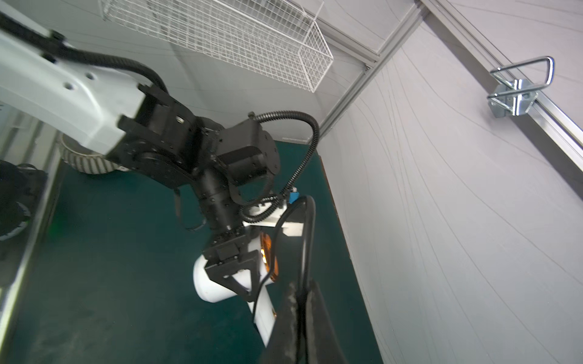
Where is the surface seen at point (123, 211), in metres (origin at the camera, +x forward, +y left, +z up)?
(0.459, 0.394, -0.073)

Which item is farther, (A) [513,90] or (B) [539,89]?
(A) [513,90]

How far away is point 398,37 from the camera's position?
1.909 ft

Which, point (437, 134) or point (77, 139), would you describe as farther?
point (437, 134)

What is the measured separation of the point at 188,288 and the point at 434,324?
0.594 metres

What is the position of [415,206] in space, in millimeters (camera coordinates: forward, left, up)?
(559, -320, -75)

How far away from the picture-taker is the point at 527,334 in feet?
1.242

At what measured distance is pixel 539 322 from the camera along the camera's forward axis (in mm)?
367

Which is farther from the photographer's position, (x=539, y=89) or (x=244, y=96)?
(x=244, y=96)

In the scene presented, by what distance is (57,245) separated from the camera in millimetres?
384

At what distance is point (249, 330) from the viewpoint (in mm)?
468

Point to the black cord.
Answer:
[310, 221]

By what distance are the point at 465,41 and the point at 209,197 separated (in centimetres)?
59.0

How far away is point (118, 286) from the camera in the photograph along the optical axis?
1.302 ft

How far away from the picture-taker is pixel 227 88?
0.596 metres

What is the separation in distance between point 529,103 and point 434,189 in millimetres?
233

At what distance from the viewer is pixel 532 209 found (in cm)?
37.9

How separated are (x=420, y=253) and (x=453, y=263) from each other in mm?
75
